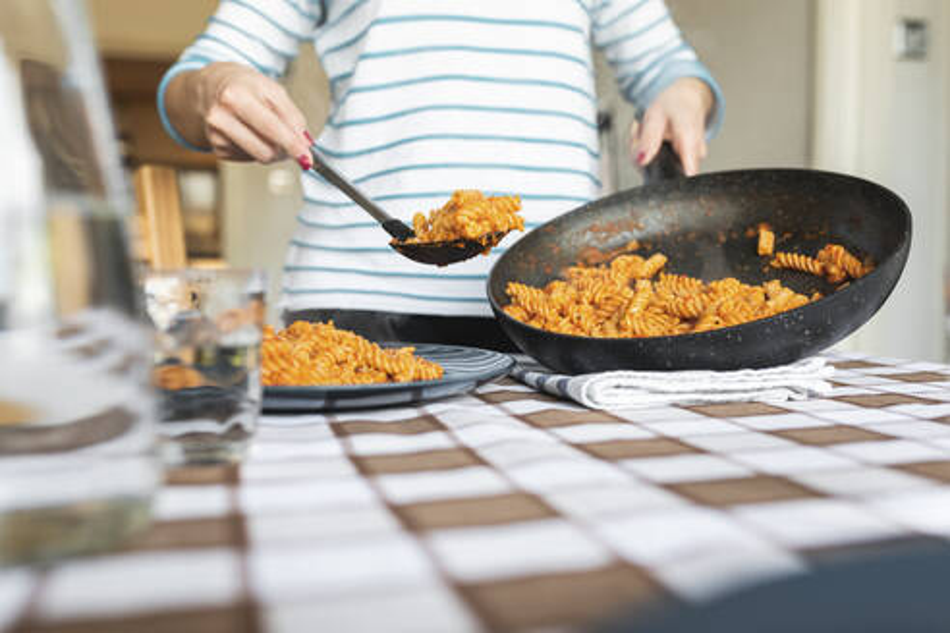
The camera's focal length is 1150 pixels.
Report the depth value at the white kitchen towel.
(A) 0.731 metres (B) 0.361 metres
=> (A)
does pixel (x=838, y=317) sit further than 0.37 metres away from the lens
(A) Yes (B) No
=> (A)
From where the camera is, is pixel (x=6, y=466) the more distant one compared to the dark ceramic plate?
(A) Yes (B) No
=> (B)
